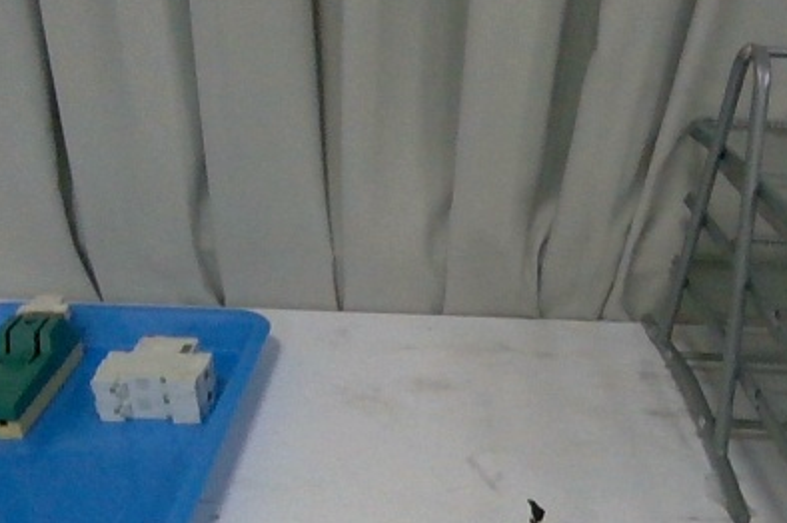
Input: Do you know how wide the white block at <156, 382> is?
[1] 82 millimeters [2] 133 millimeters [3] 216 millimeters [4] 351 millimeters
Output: 1
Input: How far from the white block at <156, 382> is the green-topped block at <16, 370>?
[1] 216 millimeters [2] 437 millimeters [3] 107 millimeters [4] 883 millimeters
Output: 3
